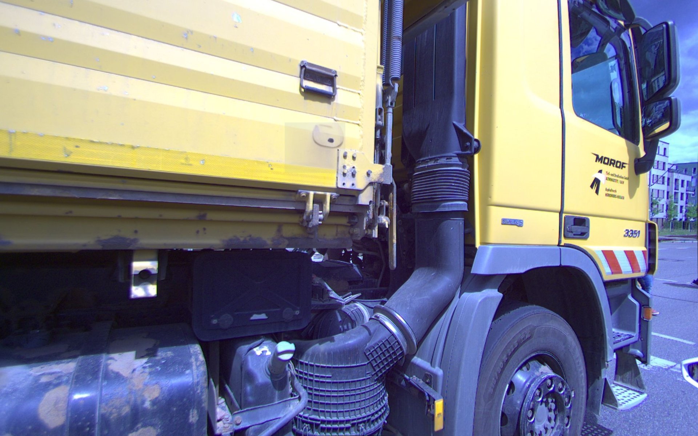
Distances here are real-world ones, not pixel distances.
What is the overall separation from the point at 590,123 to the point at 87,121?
2.40 metres

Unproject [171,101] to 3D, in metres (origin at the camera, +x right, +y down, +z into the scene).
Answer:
(-0.63, -0.40, 1.25)

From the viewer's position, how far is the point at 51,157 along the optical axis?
1038 millimetres

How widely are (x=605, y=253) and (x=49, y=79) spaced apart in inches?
113

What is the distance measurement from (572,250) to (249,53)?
1867 millimetres

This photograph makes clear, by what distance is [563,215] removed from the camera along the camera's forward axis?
74.8 inches

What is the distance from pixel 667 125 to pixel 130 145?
8.99ft

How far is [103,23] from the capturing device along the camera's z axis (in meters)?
1.09

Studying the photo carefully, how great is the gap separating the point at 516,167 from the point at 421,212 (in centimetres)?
47

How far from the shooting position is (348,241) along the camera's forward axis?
2846 millimetres

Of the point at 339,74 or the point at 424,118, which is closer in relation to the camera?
the point at 339,74

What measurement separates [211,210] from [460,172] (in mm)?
1258

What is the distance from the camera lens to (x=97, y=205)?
1.07m

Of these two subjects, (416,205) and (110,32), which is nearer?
(110,32)

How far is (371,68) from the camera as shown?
45.9 inches

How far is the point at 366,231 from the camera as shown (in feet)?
8.84

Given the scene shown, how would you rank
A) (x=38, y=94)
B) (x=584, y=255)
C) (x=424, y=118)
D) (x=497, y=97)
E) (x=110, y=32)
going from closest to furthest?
1. (x=38, y=94)
2. (x=110, y=32)
3. (x=497, y=97)
4. (x=424, y=118)
5. (x=584, y=255)

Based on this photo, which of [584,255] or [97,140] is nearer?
[97,140]

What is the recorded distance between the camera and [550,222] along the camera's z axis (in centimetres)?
177

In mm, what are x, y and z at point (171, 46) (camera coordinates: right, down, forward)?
(-618, -574, 1225)

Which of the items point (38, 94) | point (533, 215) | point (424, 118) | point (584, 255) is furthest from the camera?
point (584, 255)

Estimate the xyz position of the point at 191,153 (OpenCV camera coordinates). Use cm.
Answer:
(-58, -23, 129)

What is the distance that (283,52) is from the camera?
111 cm
